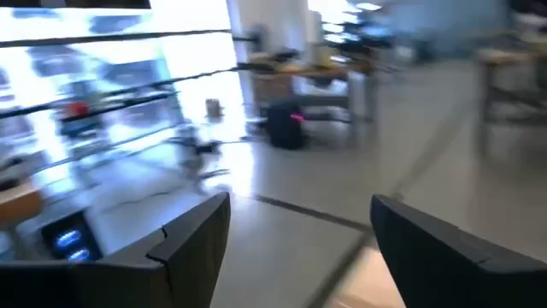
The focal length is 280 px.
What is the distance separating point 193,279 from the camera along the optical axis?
72 mm

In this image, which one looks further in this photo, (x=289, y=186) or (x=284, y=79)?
(x=284, y=79)

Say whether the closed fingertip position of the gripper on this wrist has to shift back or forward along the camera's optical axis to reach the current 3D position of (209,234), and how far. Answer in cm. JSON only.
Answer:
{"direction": "back", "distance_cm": 2.8}

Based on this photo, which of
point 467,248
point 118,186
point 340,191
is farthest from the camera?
point 118,186

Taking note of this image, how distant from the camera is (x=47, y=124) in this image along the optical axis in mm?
3028

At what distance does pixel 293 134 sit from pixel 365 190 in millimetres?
1300

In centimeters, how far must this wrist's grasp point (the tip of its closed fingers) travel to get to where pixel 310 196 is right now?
200.3

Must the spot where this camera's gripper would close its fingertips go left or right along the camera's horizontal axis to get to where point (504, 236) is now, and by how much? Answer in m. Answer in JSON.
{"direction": "right", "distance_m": 1.093}

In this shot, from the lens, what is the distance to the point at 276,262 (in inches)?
59.24

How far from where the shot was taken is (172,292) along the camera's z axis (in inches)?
2.39

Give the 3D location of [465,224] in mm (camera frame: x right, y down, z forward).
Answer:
(1004, 360, 1451)

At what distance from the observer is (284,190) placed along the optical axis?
224.4 centimetres

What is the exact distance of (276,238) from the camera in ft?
5.59

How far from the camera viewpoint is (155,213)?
6.971ft

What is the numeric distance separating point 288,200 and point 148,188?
1.39m

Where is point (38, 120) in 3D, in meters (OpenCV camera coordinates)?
(-2.584, -0.397, 2.987)

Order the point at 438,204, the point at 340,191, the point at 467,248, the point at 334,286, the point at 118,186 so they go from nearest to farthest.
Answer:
the point at 467,248
the point at 334,286
the point at 438,204
the point at 340,191
the point at 118,186

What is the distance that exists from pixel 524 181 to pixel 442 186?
0.44 meters

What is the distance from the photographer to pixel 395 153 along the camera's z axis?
243.1 centimetres

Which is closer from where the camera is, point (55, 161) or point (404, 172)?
point (404, 172)

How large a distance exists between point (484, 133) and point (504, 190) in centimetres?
95.4

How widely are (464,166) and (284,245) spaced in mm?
1444

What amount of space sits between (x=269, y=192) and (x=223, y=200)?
7.091 feet

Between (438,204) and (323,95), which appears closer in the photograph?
(438,204)

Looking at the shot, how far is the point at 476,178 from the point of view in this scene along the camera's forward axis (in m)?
1.81

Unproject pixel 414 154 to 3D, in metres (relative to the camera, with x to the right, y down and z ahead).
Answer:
(1.177, -0.018, 2.330)

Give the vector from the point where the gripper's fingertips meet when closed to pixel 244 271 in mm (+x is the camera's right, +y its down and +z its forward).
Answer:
(-180, 596, 1369)
